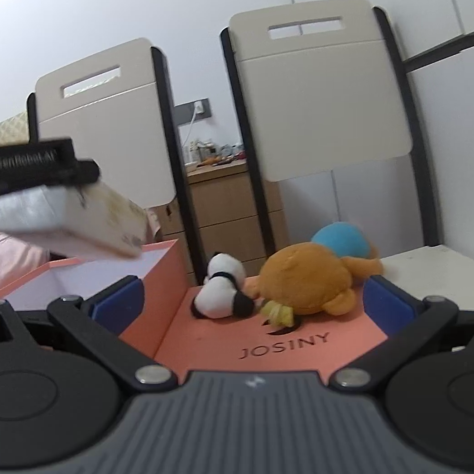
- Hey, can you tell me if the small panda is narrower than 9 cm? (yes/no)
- yes
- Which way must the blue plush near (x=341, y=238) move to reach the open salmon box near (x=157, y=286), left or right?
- left
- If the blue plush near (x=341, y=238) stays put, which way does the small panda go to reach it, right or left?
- right
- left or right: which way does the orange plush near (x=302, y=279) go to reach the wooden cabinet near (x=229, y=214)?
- left
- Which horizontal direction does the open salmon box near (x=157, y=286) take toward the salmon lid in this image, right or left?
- right
